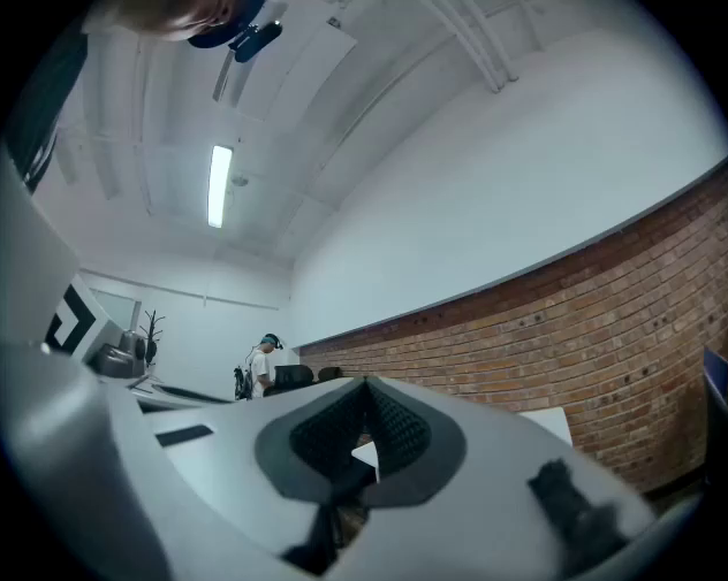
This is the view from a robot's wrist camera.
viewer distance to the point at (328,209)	2.37 meters
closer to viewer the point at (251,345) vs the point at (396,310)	the point at (396,310)
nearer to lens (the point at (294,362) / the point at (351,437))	the point at (351,437)
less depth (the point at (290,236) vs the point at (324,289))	the point at (324,289)
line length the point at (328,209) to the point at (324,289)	1.18 meters
